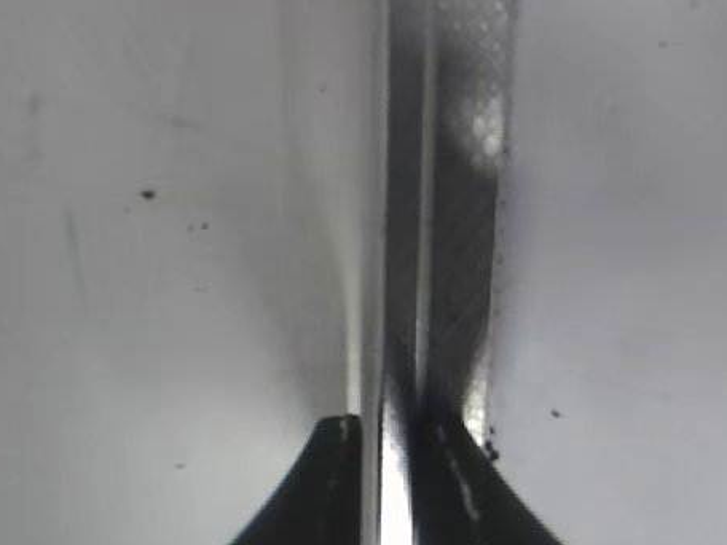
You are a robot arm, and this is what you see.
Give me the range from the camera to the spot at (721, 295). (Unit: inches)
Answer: Relative to the camera, the spot at (721, 295) sits at a depth of 4.3 inches.
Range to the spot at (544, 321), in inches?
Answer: As far as I can tell, the spot at (544, 321) is 4.2 inches from the camera.
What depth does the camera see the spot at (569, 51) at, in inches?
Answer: In this image, the depth of the spot at (569, 51) is roughly 3.7 inches.
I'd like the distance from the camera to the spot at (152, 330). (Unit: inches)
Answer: The spot at (152, 330) has a depth from the camera of 4.3 inches.
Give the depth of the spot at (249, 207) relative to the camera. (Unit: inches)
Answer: As far as I can tell, the spot at (249, 207) is 4.1 inches from the camera.
